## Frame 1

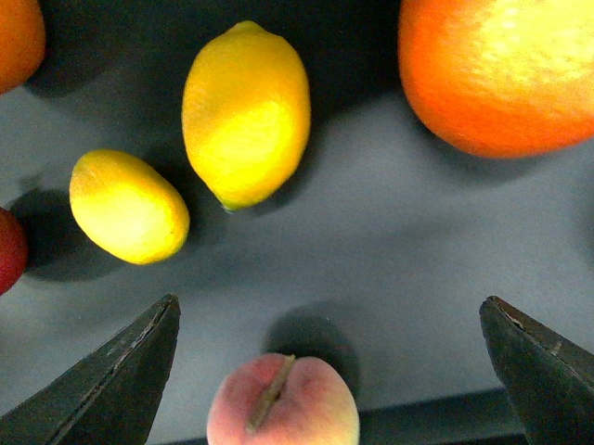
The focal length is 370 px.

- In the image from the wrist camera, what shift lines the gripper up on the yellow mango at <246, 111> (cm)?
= left: 3.1; up: 3.2
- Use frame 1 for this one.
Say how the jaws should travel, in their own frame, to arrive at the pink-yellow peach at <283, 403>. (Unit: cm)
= left: 1.5; down: 9.6; forward: 3.7
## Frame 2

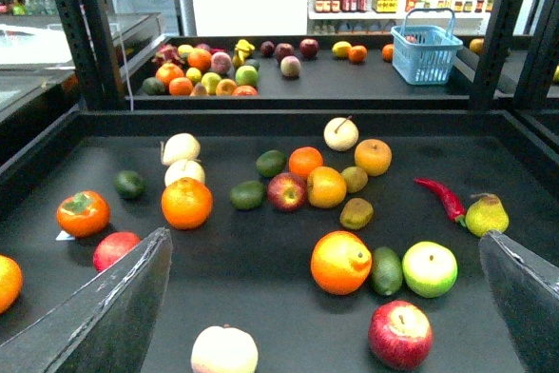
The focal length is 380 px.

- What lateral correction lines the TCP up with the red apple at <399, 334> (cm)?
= right: 12.5
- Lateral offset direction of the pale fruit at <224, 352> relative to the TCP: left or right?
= left
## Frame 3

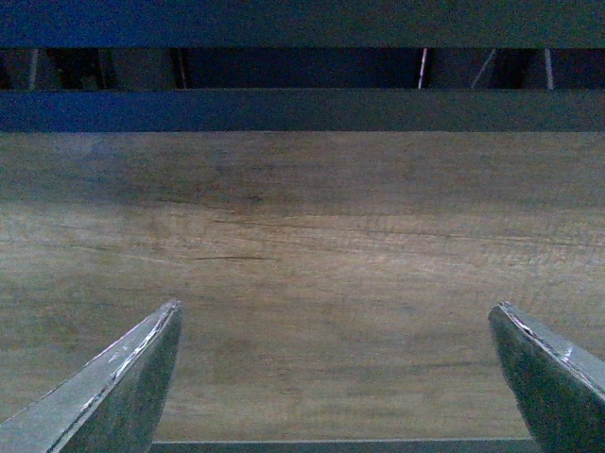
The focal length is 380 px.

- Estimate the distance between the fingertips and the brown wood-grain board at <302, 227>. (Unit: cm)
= 20.9
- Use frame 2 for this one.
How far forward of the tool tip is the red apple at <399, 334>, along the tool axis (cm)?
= 22.1
